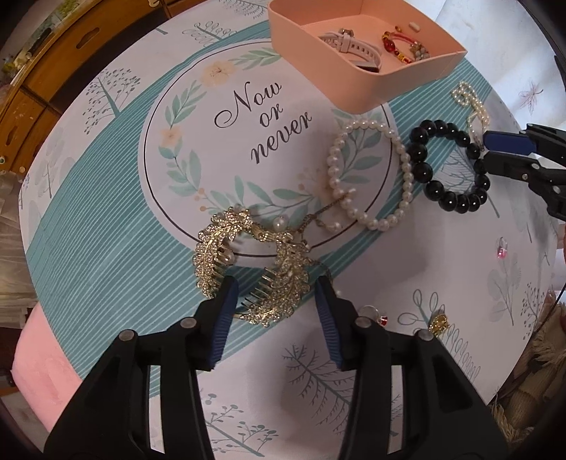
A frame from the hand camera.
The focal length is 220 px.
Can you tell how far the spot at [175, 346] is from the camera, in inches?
Approximately 2.4 in.
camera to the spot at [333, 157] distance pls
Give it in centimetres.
Approximately 13.5 cm.
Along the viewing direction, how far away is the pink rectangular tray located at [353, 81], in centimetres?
Approximately 10.9 cm.
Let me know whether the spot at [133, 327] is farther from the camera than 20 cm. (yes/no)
No.
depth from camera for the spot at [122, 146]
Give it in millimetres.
Approximately 146 mm.
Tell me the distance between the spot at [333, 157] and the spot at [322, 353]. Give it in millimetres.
Approximately 130 mm.
